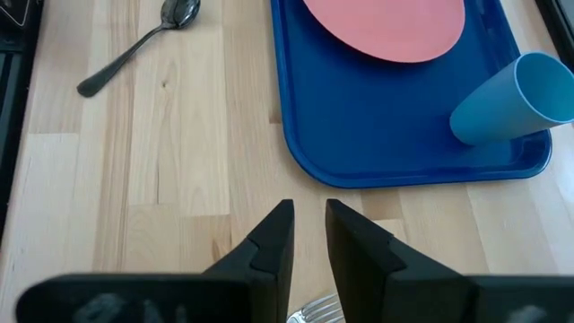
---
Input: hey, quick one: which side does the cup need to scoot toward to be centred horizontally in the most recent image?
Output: left
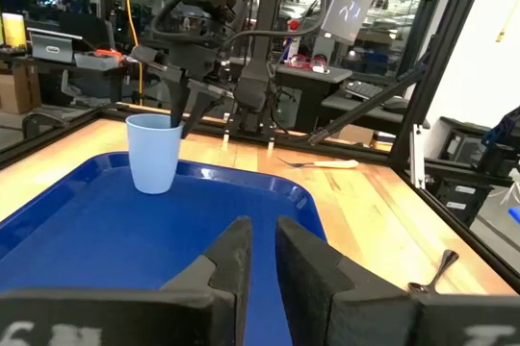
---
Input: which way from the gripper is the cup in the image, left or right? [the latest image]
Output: left
